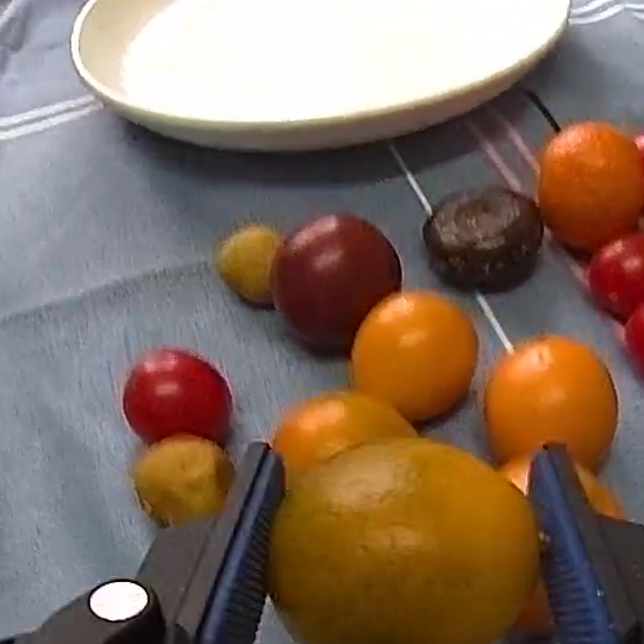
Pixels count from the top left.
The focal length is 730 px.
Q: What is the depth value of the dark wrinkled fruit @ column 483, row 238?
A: Somewhere near 246 mm.
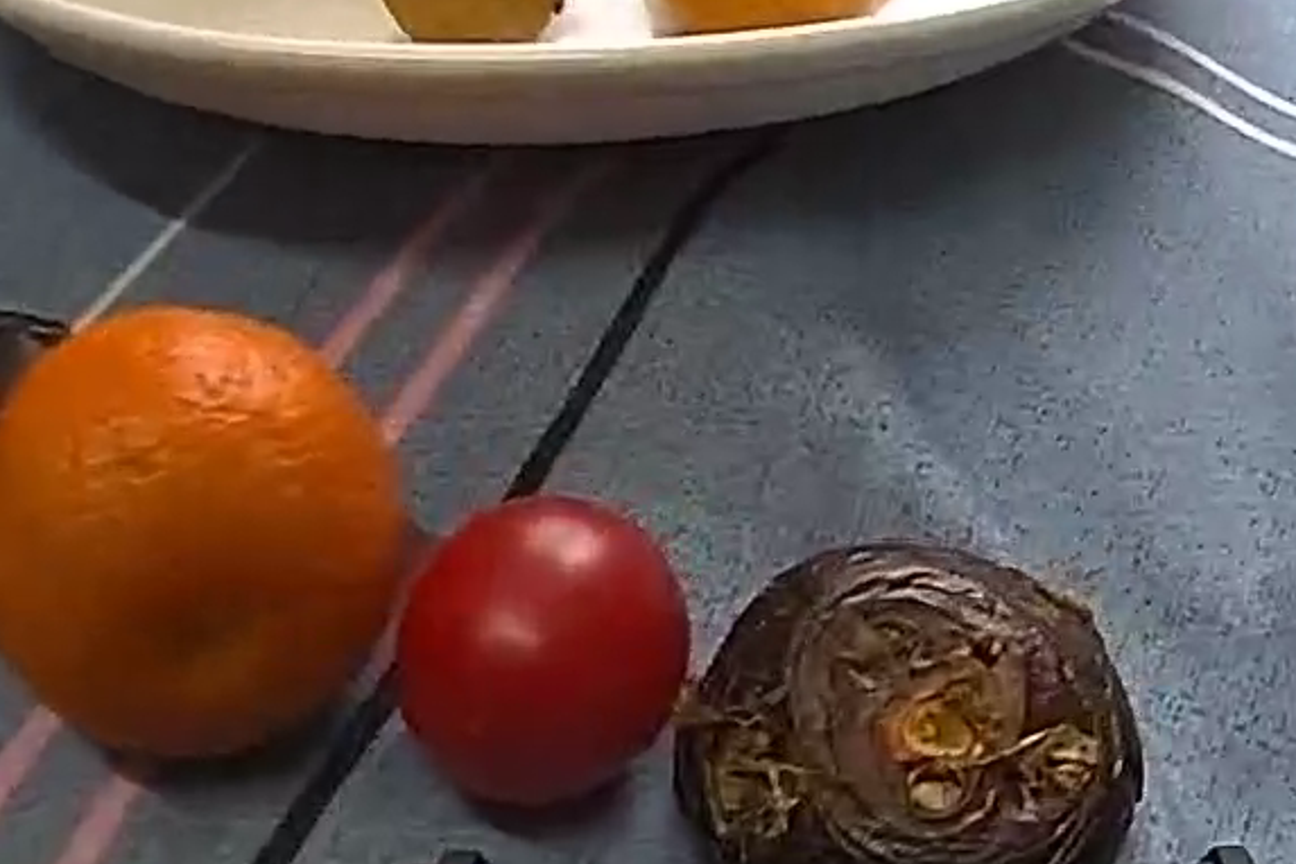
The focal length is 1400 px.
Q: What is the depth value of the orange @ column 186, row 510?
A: Somewhere near 114 mm.
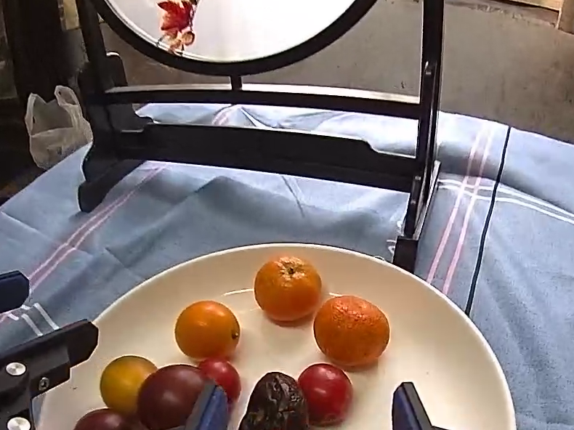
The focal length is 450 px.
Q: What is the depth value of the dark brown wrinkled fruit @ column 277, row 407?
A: Somewhere near 206 mm.
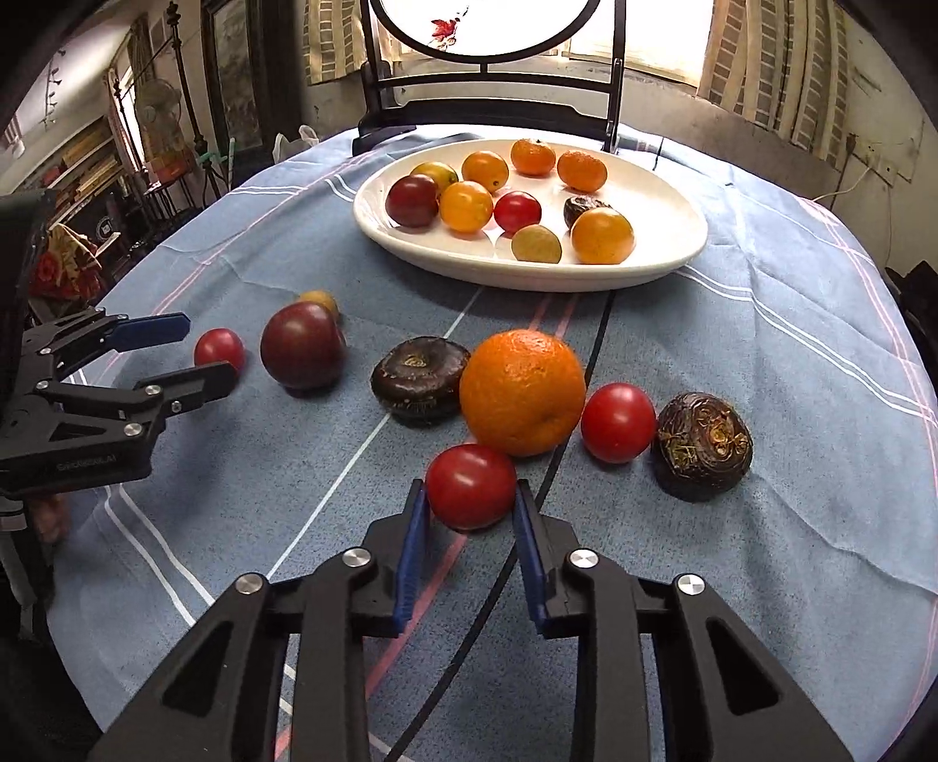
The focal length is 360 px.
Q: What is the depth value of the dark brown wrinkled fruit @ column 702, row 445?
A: Somewhere near 111 mm.
